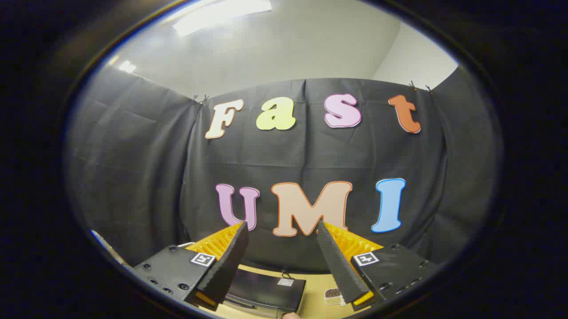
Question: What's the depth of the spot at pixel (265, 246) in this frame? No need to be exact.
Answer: Roughly 0.64 m.

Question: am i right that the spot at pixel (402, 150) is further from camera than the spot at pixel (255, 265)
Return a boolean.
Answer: False

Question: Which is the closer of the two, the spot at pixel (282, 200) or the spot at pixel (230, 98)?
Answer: The spot at pixel (282, 200).

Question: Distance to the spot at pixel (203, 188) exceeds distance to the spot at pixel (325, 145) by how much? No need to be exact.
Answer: Roughly 0.13 m.

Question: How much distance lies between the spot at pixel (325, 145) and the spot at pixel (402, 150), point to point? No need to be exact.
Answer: Roughly 0.39 m.

